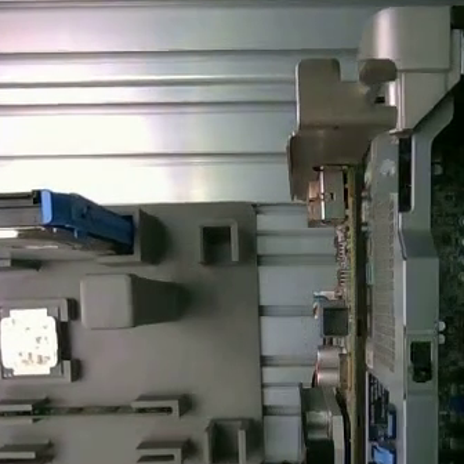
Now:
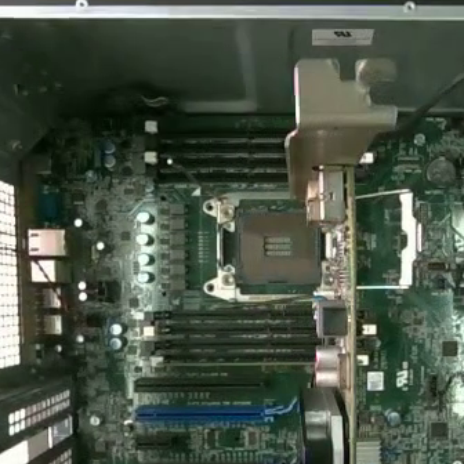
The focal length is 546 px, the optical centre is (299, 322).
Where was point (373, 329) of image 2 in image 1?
out of view
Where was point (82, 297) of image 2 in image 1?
hidden
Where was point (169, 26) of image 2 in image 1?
out of view
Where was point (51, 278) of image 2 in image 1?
hidden
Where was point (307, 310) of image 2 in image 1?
out of view
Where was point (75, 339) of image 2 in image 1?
hidden
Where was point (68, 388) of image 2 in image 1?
hidden
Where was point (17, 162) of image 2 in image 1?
hidden
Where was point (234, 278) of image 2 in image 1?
out of view
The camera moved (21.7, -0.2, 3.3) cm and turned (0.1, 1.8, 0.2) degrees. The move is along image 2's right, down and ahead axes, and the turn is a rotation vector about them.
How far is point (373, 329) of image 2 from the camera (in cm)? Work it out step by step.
In image 1: out of view, so can't triangulate
Estimated depth ≈ 36.7 cm
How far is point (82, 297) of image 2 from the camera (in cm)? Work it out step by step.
In image 1: hidden, so can't triangulate
Estimated depth ≈ 36.7 cm
